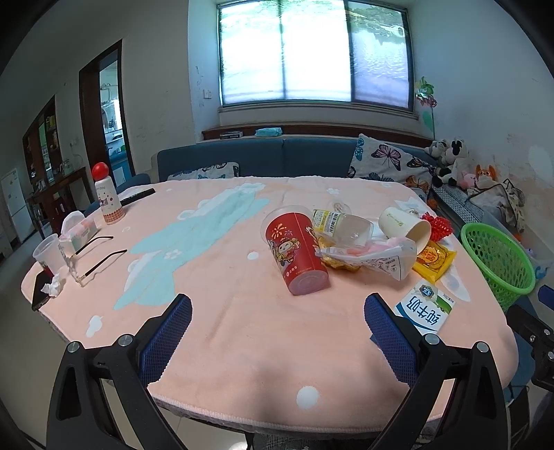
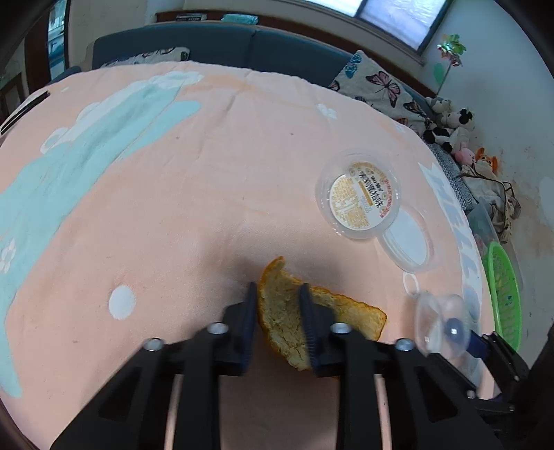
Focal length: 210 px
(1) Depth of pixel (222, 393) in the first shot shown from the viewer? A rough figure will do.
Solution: Around 17cm.
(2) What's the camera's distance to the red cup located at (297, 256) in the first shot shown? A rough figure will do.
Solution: The camera is 27cm from the red cup located at (297, 256) in the first shot shown.
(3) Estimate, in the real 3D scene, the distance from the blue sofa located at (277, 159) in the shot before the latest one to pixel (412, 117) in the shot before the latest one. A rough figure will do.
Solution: ~155cm
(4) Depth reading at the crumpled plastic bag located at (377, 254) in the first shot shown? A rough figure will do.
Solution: It's about 23cm away.
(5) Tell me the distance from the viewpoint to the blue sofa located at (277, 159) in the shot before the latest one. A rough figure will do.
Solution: The depth is 140cm.
